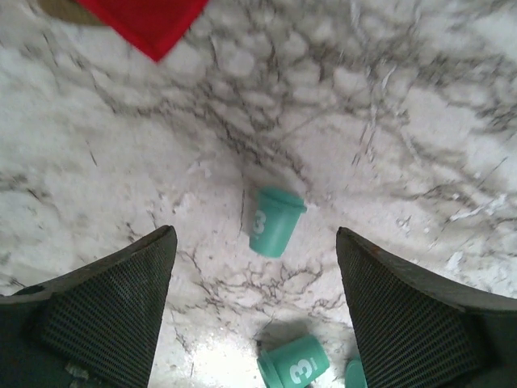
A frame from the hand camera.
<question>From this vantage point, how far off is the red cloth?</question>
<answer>22.1 cm.</answer>
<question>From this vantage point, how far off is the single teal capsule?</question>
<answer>20.3 cm.</answer>
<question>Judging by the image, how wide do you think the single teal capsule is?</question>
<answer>2.7 cm.</answer>
